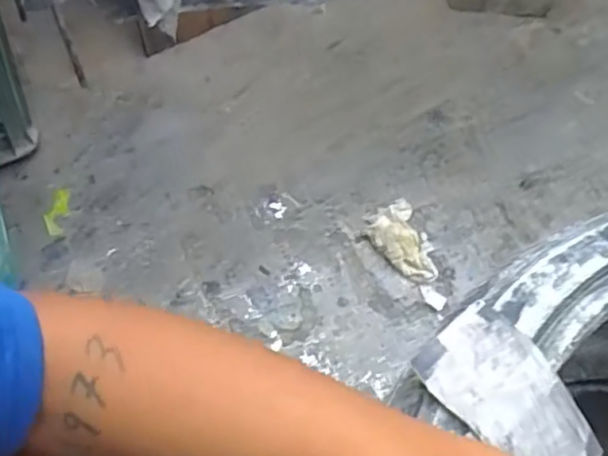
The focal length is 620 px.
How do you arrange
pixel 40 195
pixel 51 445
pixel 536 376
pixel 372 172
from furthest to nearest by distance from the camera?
1. pixel 372 172
2. pixel 40 195
3. pixel 536 376
4. pixel 51 445

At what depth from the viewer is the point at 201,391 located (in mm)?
272

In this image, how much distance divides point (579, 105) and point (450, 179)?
1.148 feet

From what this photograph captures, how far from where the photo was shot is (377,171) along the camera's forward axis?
41.73 inches

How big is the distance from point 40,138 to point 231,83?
1.117 feet

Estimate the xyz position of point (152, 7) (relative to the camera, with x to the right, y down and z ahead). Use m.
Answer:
(-0.177, -0.258, 0.719)

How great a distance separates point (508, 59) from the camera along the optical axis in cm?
139.5

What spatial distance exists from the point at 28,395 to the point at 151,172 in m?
0.78

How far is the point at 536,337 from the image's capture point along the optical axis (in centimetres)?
38.8

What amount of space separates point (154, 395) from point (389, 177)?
826 mm

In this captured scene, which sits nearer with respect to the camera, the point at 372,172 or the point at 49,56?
the point at 372,172

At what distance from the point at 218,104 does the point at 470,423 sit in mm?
854

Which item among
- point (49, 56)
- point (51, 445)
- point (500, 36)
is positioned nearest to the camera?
point (51, 445)

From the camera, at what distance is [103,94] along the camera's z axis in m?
1.02

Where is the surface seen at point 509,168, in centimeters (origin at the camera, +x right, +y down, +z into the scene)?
(35.6, -10.4, 110.4)

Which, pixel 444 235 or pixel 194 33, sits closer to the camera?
pixel 444 235

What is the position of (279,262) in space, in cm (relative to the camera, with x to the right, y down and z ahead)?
(-3.8, 5.2, 94.1)

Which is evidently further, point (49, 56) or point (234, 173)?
point (49, 56)

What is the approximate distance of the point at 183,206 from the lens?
963 millimetres

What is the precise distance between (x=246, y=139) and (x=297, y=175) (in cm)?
10.7

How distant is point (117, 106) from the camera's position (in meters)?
1.04

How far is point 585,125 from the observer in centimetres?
119.5

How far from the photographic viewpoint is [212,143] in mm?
1056
